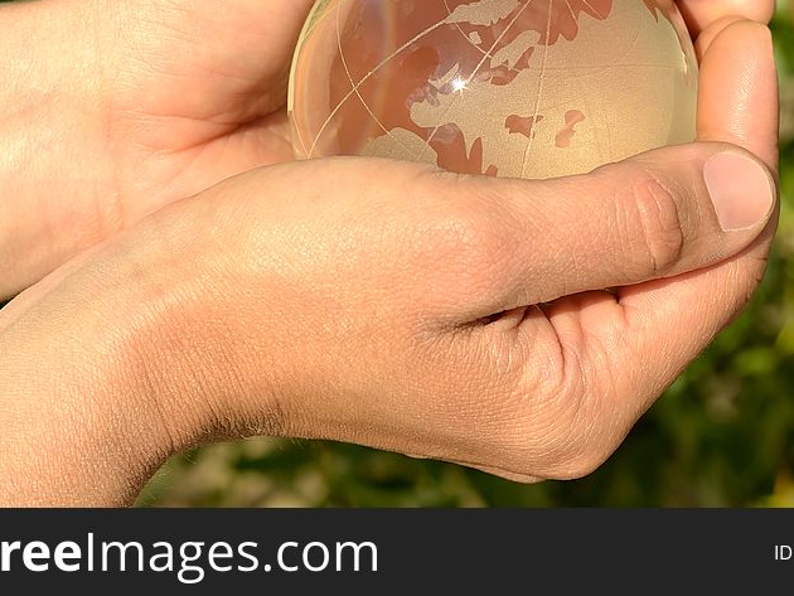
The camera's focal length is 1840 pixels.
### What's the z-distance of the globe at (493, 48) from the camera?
44.9 cm, roughly.

